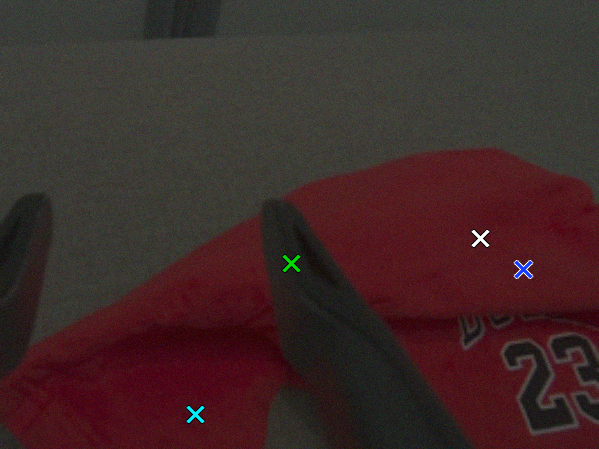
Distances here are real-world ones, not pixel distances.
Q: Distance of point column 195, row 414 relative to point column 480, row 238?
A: approx. 131 mm
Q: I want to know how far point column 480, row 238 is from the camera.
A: approx. 239 mm
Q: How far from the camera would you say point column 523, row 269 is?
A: approx. 232 mm
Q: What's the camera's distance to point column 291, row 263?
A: approx. 91 mm
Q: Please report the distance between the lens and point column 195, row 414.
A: approx. 194 mm
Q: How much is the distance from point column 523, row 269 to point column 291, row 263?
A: approx. 164 mm
